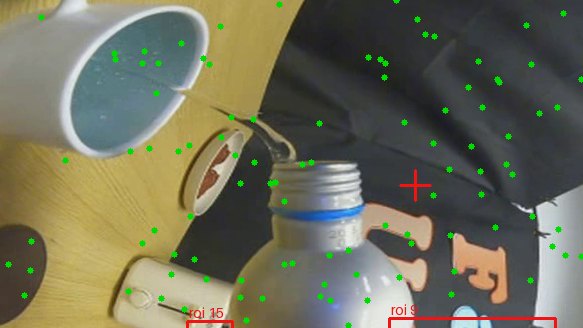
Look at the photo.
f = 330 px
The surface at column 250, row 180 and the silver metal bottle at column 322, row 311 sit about 0.80 meters from each other.
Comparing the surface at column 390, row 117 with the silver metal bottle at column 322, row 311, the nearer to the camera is the silver metal bottle at column 322, row 311.
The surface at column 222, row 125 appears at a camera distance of 0.60 meters.
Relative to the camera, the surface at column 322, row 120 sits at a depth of 1.01 meters.
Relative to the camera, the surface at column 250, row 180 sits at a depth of 0.87 meters.
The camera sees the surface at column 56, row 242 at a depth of 0.23 meters.
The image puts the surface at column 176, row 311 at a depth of 0.41 meters.
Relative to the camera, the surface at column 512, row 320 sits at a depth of 0.82 meters.
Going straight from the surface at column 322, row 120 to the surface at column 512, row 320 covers 1.00 meters.
